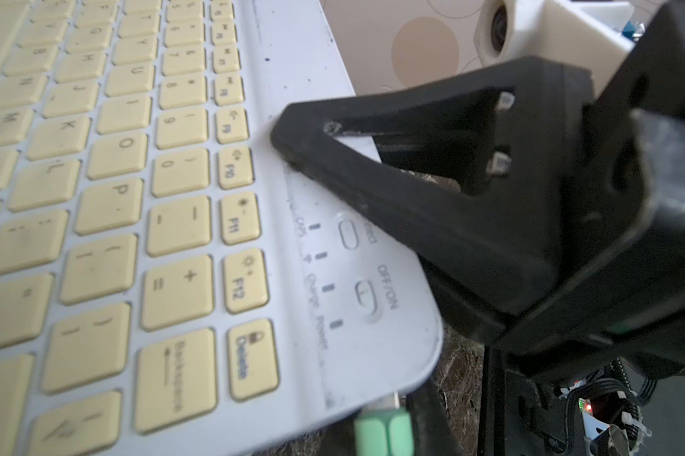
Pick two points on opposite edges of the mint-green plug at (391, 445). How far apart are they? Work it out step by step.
Physical size ≈ 1.1 cm
Opposite edges: (355, 447), (414, 444)
Size in the image = √((414 - 355)² + (447 - 444)²) = 59 px
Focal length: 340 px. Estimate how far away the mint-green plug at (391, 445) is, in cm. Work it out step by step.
Distance = focal length · physical size / size in the image = 340 · 1.1 / 59 = 6.3 cm
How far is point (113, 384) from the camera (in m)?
0.07
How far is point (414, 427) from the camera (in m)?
0.07
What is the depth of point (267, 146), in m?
0.11
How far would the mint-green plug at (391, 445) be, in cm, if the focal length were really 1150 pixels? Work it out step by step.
Distance = focal length · physical size / size in the image = 1150 · 1.1 / 59 = 21.4 cm
